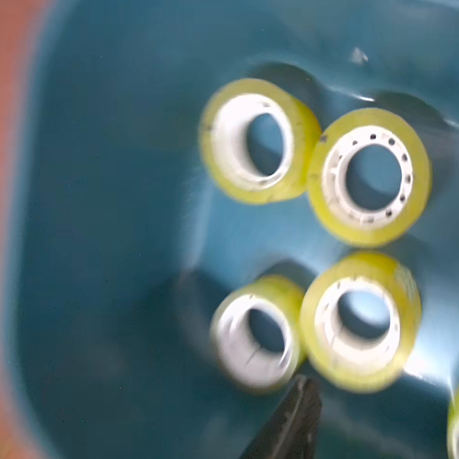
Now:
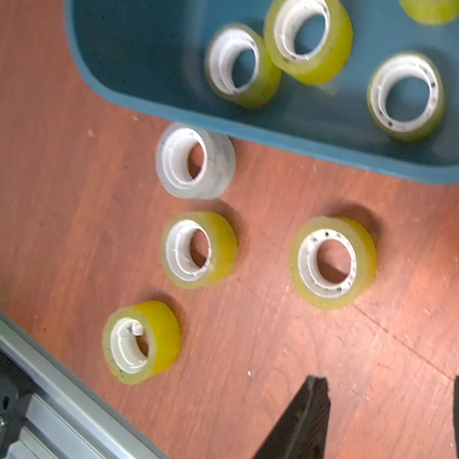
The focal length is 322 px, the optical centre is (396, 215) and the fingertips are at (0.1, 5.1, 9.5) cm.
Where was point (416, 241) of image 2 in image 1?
out of view
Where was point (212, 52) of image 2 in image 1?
[221, 315]
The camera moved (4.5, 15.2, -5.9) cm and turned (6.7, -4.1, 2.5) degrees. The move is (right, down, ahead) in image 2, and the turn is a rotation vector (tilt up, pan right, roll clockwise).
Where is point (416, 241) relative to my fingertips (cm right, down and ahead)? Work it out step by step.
Same point in image 1: out of view, so can't triangulate
Depth by eye ≈ 18.3 cm
Right of the camera = (x - centre x) * depth / focal length = (416 - 396) * 18.3 / 322 = 1.1 cm
Down from the camera = (y - centre y) * depth / focal length = (241 - 215) * 18.3 / 322 = 1.5 cm
Offset = (right, down, depth) - fingertips = (1.1, 1.5, 18.3) - (0.1, 5.1, 9.5) = (1.0, -3.6, 8.8) cm
Would closing now pinch that exact spot? no
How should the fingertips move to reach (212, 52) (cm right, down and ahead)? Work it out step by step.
Same point in image 1: (221, 315)
Lens distortion: small
Without the rotation = (221, 315) rotated by (-6.7, 4.1, -2.5) degrees = (248, 361)
Shift in y = 361 - 52 = 309 px
Pixels from centre = 361 - 215 = 146 px
Depth = (focal length * move down - pixels from centre * move ahead) / shift = (322 * 15.2 - 146 * (-5.9)) / 309 = (4894.4 - (-861.4)) / 309 = 5755.8 / 309 = 18.6 cm
Right of the camera ≈ -10.7 cm
Down from the camera ≈ -8.8 cm
Offset = (right, down, depth) - fingertips = (-10.7, -8.8, 18.6) - (0.1, 5.1, 9.5) = (-10.8, -13.9, 9.1) cm
Would closing now pinch that exact spot? no
